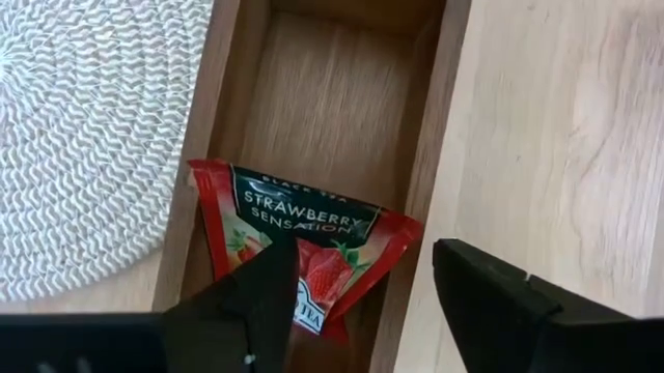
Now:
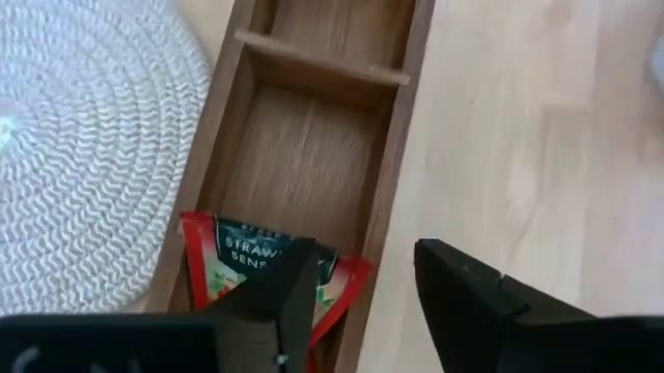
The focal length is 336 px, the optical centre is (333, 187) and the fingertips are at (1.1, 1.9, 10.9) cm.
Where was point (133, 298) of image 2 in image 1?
[154, 246]
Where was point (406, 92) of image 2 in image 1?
[457, 6]
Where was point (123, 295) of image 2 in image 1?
[144, 243]
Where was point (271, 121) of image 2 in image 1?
[289, 55]
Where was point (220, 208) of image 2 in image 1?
[237, 157]
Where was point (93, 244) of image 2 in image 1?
[107, 188]
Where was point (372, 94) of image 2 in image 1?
[409, 14]
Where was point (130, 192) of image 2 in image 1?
[140, 130]
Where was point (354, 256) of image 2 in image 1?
[395, 212]
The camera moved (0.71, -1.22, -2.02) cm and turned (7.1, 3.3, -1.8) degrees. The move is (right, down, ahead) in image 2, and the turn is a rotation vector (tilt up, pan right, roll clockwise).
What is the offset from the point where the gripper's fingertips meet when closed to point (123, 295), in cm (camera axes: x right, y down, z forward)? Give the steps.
In image 1: (144, 243)
Lens distortion: small
Corrected for the turn = (144, 243) rotated by (-7.1, -3.3, 1.8) degrees = (109, 283)
Shift in x = 109 - 123 = -14 px
Pixels from centre = 109 - 333 = -224 px
Depth = (focal length * move right - pixels from centre * move ahead) / shift = (336 * 0.71 - (-224) * (-2.02)) / (-14) = (238.56 - 452.48) / (-14) = -213.92 / (-14) = 15.3 cm
Right of the camera ~ -9.7 cm
Down from the camera ~ 5.0 cm
Offset = (right, down, depth) - fingertips = (-9.7, 5.0, 15.3) - (1.1, 1.9, 10.9) = (-10.8, 3.1, 4.4) cm
Would the fingertips close on that exact spot? no
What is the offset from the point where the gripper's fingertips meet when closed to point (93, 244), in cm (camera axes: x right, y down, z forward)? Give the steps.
In image 1: (107, 188)
Lens distortion: small
Corrected for the turn = (107, 188) rotated by (-7.1, -3.3, 1.8) degrees = (75, 223)
Shift in y = 223 - 244 = -21 px
Pixels from centre = 223 - 187 = 36 px
Depth = (focal length * move down - pixels from centre * move ahead) / shift = (336 * (-1.22) - 36 * (-2.02)) / (-21) = (-409.92 - (-72.72)) / (-21) = -337.2 / (-21) = 16.1 cm
Right of the camera ~ -11.7 cm
Down from the camera ~ 2.7 cm
Offset = (right, down, depth) - fingertips = (-11.7, 2.7, 16.1) - (1.1, 1.9, 10.9) = (-12.8, 0.8, 5.2) cm
Would the fingertips close on that exact spot? no
